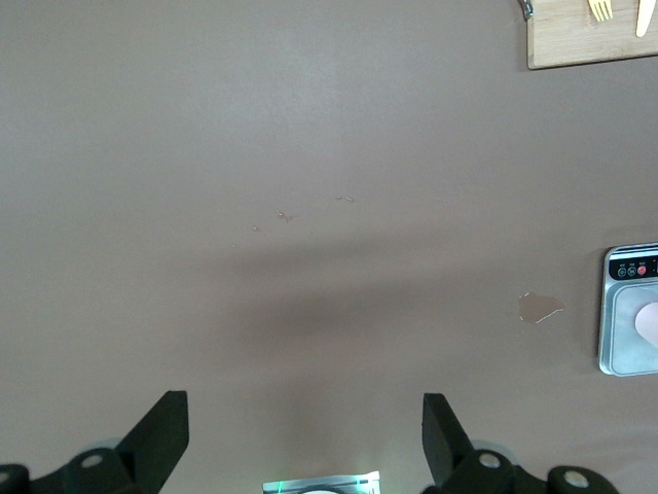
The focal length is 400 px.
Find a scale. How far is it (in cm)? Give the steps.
Position in the image: (629, 301)
Edges: (628, 246), (628, 375)
Apparent size = 375 - 246 = 129 px
Real size: about 19.6 cm
Depth = focal length * real size / apparent size = 400 * 19.6 / 129 = 60.8 cm
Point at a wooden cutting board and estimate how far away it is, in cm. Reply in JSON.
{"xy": [565, 35], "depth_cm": 50.1}
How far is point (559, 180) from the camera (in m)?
0.554
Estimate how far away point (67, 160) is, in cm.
52.7
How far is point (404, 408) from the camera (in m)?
0.630
